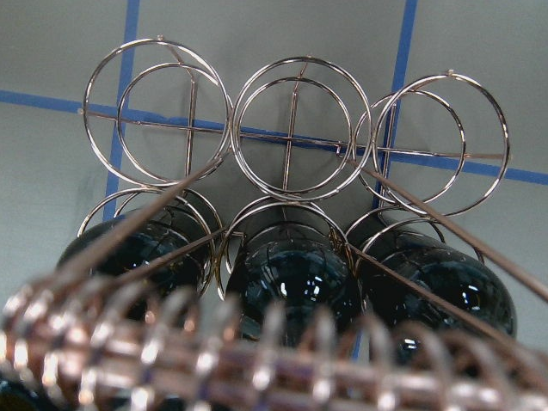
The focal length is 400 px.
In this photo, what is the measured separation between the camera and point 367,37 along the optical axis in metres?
0.340

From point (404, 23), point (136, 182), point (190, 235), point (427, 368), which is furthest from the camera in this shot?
point (404, 23)

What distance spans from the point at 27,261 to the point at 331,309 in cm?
30.3

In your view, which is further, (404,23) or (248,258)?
(404,23)

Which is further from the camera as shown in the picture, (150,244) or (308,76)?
(308,76)

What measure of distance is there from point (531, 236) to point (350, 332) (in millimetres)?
268

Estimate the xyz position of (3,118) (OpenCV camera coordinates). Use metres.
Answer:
(-0.234, -0.076, 0.344)

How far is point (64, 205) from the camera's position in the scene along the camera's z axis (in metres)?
0.353

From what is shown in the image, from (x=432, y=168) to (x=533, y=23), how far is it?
15.3 centimetres

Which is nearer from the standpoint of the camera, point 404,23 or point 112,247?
point 112,247

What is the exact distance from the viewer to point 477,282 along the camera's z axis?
0.620 feet

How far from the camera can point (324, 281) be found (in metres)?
0.186

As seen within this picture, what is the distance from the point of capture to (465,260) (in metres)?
0.201

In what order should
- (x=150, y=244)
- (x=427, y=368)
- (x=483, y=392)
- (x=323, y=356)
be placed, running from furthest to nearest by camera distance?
(x=150, y=244), (x=427, y=368), (x=323, y=356), (x=483, y=392)

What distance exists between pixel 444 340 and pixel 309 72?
9.63 inches

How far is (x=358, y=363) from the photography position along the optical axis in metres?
0.131

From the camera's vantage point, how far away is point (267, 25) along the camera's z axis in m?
0.338

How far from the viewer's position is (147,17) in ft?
1.103

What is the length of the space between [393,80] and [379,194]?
3.95 inches

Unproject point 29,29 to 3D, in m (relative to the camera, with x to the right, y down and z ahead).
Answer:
(-0.207, -0.149, 0.336)

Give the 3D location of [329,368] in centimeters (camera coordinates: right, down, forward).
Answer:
(1.7, 5.1, 12.5)

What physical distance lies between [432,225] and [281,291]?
0.711 ft

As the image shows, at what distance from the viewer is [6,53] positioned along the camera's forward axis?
33.8 centimetres
